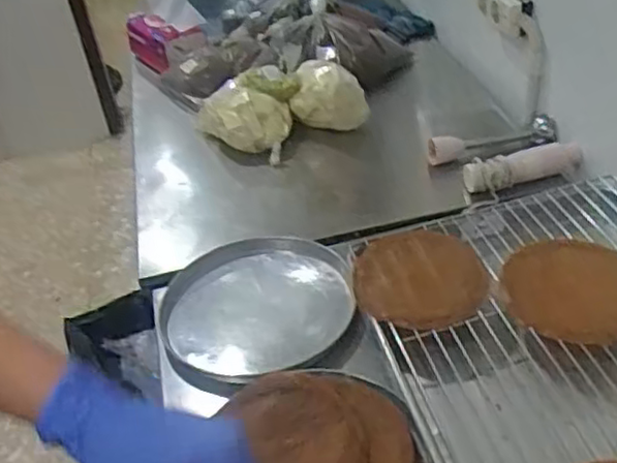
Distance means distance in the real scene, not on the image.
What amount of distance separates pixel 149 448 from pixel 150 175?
2.884ft

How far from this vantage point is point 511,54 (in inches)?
47.22

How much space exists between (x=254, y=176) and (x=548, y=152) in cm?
47.6

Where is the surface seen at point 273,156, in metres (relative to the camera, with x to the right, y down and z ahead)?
(-0.058, -0.124, 1.172)

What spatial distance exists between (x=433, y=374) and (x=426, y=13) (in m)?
0.994

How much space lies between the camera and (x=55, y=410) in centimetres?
38.9

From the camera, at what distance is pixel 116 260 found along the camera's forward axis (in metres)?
2.127

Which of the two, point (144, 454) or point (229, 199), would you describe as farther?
point (229, 199)

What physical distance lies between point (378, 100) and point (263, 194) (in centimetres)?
33.7

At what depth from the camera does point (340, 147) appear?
120.7cm

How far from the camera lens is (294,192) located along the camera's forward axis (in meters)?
1.180

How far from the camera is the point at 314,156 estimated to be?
118.8 centimetres

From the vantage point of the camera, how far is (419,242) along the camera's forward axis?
918 millimetres

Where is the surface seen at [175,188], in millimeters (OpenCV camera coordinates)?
(-224, -72, 1192)

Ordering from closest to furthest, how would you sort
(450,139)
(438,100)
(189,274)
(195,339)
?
(195,339), (189,274), (450,139), (438,100)

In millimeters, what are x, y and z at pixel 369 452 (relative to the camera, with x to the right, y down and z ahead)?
(60, 217, 694)

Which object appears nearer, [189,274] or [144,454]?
[144,454]

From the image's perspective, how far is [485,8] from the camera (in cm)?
123.1

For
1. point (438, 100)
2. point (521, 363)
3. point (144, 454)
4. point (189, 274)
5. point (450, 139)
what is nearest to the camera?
point (144, 454)

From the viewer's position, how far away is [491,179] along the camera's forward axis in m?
1.027

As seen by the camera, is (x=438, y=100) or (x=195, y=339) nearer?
(x=195, y=339)

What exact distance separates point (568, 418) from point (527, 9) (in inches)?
25.95

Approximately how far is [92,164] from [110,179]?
0.115m
